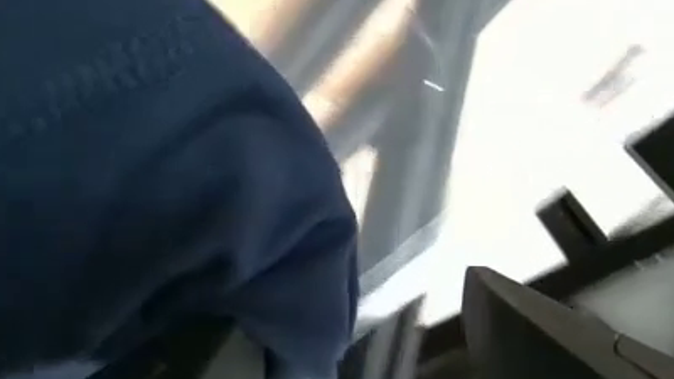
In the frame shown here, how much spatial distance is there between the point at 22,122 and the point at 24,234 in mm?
16

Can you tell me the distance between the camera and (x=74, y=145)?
0.266 feet

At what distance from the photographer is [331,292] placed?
0.098m

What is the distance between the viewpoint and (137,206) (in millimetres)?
84

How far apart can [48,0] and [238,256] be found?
0.048 meters

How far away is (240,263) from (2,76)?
0.044 metres

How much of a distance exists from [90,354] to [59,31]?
4.9cm

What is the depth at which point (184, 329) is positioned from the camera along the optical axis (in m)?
0.079

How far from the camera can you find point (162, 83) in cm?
8.6

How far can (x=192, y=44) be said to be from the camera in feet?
0.289

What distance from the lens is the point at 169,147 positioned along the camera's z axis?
86 mm

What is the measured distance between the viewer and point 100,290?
83 millimetres

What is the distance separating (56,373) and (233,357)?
2.8cm

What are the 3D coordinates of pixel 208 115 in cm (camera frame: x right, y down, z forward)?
(-2.1, -1.2, 8.8)

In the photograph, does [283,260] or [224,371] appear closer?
[224,371]

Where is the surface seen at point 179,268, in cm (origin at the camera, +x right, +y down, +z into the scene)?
(-2.5, 1.2, 8.6)

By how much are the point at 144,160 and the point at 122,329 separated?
0.089 ft

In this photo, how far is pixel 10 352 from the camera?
0.258 feet

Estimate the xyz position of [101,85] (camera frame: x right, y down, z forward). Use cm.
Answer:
(-3.6, -1.6, 8.3)
